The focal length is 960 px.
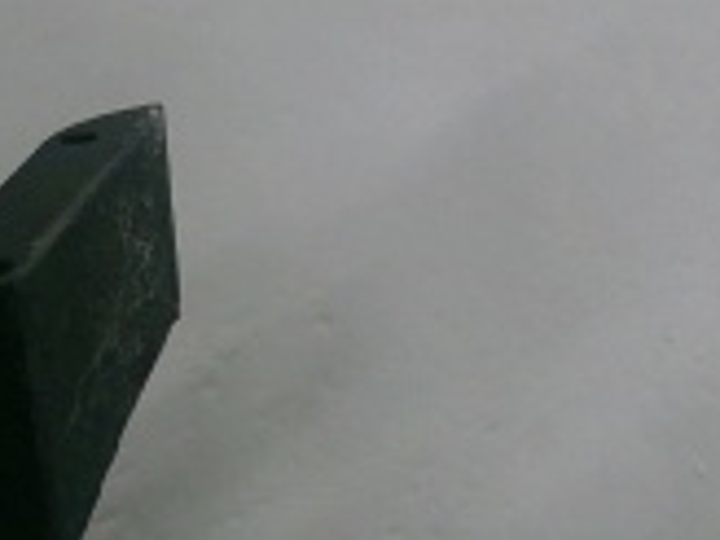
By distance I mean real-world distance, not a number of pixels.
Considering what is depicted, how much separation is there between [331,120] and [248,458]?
5.8 cm

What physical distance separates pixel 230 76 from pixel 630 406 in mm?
86

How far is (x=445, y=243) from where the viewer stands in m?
0.158

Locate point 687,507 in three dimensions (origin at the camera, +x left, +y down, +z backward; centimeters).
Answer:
(-5.1, 3.7, -14.8)

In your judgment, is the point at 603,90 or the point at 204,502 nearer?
the point at 204,502

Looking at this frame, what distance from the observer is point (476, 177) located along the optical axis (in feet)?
0.534

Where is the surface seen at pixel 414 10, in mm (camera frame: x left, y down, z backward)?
(-10, -48, -173)

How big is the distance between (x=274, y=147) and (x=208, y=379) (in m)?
0.040

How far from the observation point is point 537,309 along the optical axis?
0.156 meters

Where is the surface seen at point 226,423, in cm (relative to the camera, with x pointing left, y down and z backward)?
(1.9, 2.2, -14.3)

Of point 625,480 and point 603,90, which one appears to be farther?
point 603,90

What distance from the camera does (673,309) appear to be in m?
0.159

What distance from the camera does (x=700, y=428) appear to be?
152mm

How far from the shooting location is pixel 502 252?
0.519 ft

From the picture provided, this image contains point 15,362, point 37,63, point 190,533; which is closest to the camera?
point 15,362

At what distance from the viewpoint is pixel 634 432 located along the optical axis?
0.494ft

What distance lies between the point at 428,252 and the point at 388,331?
0.015 meters

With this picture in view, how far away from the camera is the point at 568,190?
0.164 m

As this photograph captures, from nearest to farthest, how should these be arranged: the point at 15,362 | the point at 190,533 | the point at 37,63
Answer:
the point at 15,362 < the point at 190,533 < the point at 37,63

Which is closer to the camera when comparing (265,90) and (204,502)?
(204,502)

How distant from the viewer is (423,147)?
0.163 meters

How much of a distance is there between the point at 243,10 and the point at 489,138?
0.049 metres

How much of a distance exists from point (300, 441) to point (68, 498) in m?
0.065
